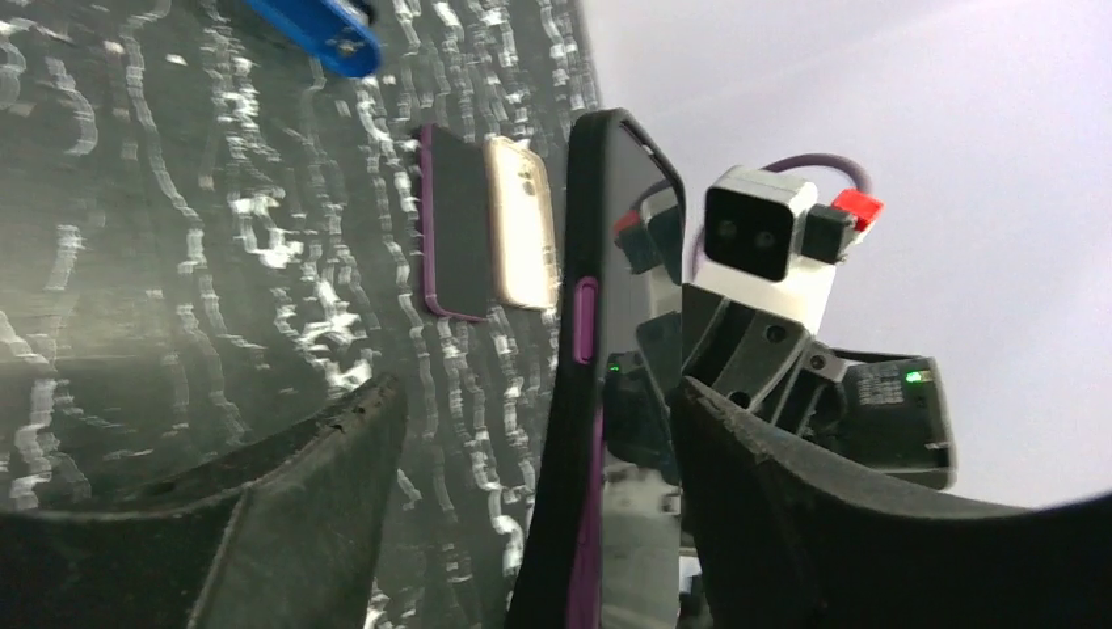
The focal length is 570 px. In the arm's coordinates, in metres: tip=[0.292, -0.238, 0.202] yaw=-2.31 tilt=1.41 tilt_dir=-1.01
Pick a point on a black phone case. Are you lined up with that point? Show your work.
Black phone case: pixel (538, 606)
Where the gripper would land, going straight down: (170, 445)
Error right in the image ~ -0.002 m
Error up in the image ~ -0.052 m
Image right, in the arm's axes = (cos(yaw), sin(yaw)) = (cos(-2.31), sin(-2.31)) = (-0.674, -0.739)
Image up, in the arm's axes = (-sin(yaw), cos(yaw)) = (0.739, -0.674)
Move = error right * image right + error up * image up = -0.002 * (-0.674, -0.739) + (-0.052) * (0.739, -0.674) = (-0.037, 0.037) m
Goal = tip + move = (0.292, -0.238) + (-0.037, 0.037) = (0.255, -0.201) m
Length of the move = sqrt((-0.037)**2 + 0.037**2) = 0.052 m
Lined up (within 0.02 m)? 0.052 >= 0.02, so no
